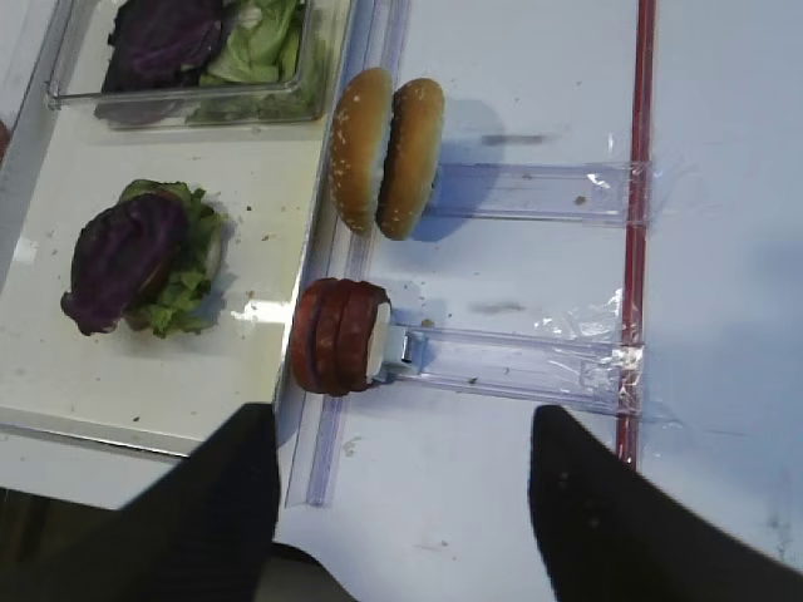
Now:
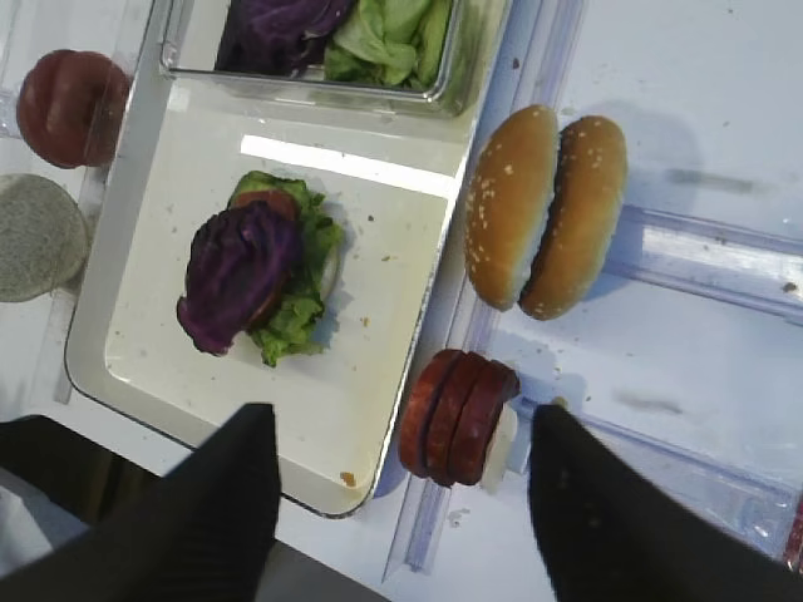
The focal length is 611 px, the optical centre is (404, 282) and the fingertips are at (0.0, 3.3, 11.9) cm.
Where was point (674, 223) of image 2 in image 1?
[492, 171]
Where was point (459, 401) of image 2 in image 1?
[340, 306]
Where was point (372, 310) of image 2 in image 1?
[256, 283]
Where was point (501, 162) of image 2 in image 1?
[351, 96]
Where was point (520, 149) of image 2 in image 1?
[364, 84]
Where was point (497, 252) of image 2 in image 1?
[355, 158]
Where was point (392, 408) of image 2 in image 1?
[281, 354]
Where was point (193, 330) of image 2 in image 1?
[79, 313]
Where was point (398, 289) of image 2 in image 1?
[278, 261]
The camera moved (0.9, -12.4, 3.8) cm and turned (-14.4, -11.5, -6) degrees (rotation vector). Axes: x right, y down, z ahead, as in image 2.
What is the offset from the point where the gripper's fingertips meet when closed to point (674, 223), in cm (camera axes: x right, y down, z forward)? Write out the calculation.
Same point in image 1: (492, 171)
Lens distortion: small
With the camera's turn undone = (492, 171) rotated by (14.4, 11.5, 6) degrees = (658, 8)
Shift in y = 8 - 223 = -215 px
Pixels from centre = 8 - 282 = -274 px
Depth = (focal length · move down - pixels from centre · move ahead) / shift = (611 · (-12.4) - (-274) · 3.8) / (-215) = (-7576.4 - (-1041.2)) / (-215) = -6535.2 / (-215) = 30.4 cm
Right of the camera = (x - centre x) · depth / focal length = (674 - 404) · 30.4 / 611 = 13.4 cm
Down from the camera = (y - centre y) · depth / focal length = (223 - 282) · 30.4 / 611 = -2.9 cm
From the fingertips = (right, down, depth) - fingertips = (13.4, -2.9, 30.4) - (0.0, 3.3, 11.9) = (13.4, -6.2, 18.5) cm
Would closing now pinch that exact spot? no
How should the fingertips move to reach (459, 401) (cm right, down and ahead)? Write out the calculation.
Same point in image 1: (340, 306)
Lens distortion: small
With the camera's turn undone = (340, 306) rotated by (14.4, 11.5, 6) degrees = (469, 150)
Shift in y = 150 - 401 = -251 px
Pixels from centre = 150 - 282 = -132 px
Depth = (focal length · move down - pixels from centre · move ahead) / shift = (611 · (-12.4) - (-132) · 3.8) / (-251) = (-7576.4 - (-501.6)) / (-251) = -7074.8 / (-251) = 28.2 cm
Right of the camera = (x - centre x) · depth / focal length = (459 - 404) · 28.2 / 611 = 2.5 cm
Down from the camera = (y - centre y) · depth / focal length = (401 - 282) · 28.2 / 611 = 5.5 cm
From the fingertips = (right, down, depth) - fingertips = (2.5, 5.5, 28.2) - (0.0, 3.3, 11.9) = (2.5, 2.2, 16.3) cm
Would closing now pinch that exact spot? no
